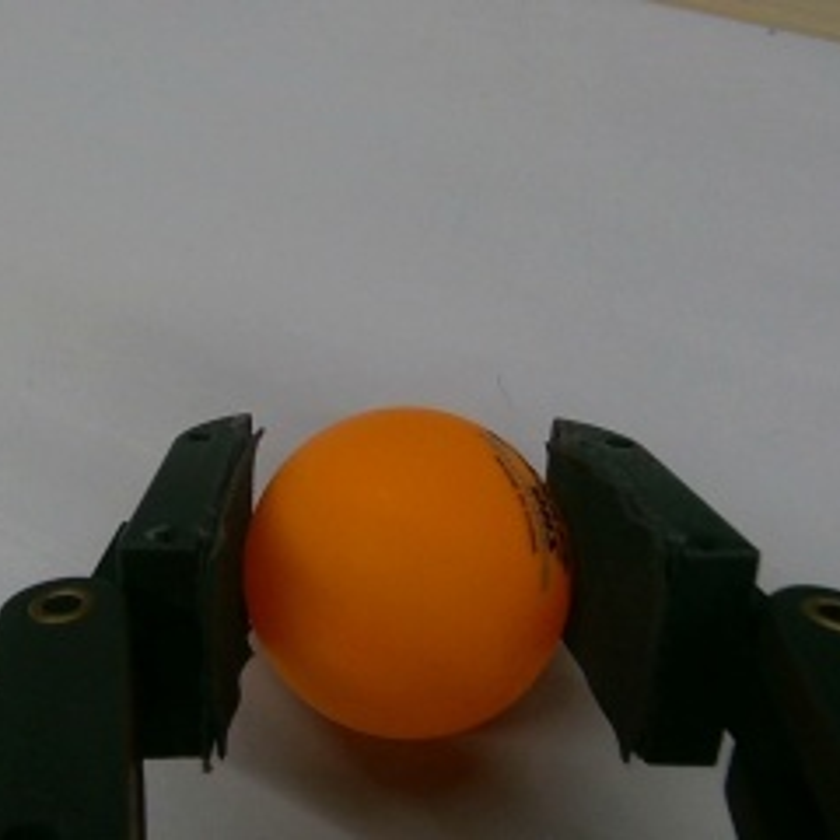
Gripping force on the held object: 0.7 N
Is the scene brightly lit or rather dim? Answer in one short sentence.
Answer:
The scene is rather dim, with soft, muted light.
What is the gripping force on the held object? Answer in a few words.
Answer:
0.7 N
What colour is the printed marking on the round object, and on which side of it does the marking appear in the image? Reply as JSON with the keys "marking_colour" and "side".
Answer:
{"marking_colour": "black", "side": "right"}
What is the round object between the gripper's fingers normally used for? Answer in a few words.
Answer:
Playing table tennis
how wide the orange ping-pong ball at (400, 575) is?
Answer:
3.2 cm
